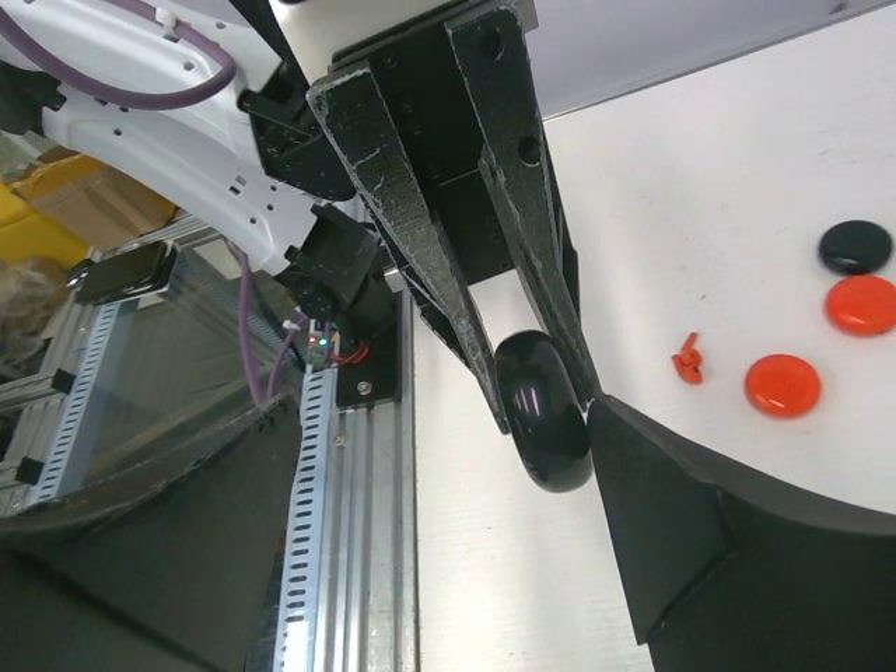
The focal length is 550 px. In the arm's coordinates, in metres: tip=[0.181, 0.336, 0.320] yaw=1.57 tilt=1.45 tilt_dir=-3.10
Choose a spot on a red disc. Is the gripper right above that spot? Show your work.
Red disc: pixel (781, 384)
Spot straight below the gripper: (597, 575)
Gap right in the image ≈ 0.151 m
Gap up in the image ≈ 0.118 m
Image right, in the arm's axes = (cos(yaw), sin(yaw)) = (cos(1.57), sin(1.57)) = (0.001, 1.000)
Image up, in the arm's axes = (-sin(yaw), cos(yaw)) = (-1.000, 0.001)
Move = gap right · image right + gap up · image up = 0.151 · (0.001, 1.000) + 0.118 · (-1.000, 0.001) = (-0.118, 0.151) m
Target = tip + move = (0.181, 0.336) + (-0.118, 0.151) = (0.063, 0.487) m
Length of the move = √((-0.118)² + 0.151²) = 0.192 m
Lined up (within 0.02 m)? 0.192 ≥ 0.02, so no
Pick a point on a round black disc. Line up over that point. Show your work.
Round black disc: pixel (854, 248)
Spot straight below the gripper: (597, 575)
Gap right in the image ≈ 0.232 m
Gap up in the image ≈ 0.220 m
Image right, in the arm's axes = (cos(yaw), sin(yaw)) = (cos(1.57), sin(1.57)) = (0.001, 1.000)
Image up, in the arm's axes = (-sin(yaw), cos(yaw)) = (-1.000, 0.001)
Move = gap right · image right + gap up · image up = 0.232 · (0.001, 1.000) + 0.220 · (-1.000, 0.001) = (-0.220, 0.232) m
Target = tip + move = (0.181, 0.336) + (-0.220, 0.232) = (-0.039, 0.568) m
Length of the move = √((-0.220)² + 0.232²) = 0.320 m
Lined up before the move (within 0.02 m)? 0.320 ≥ 0.02, so no
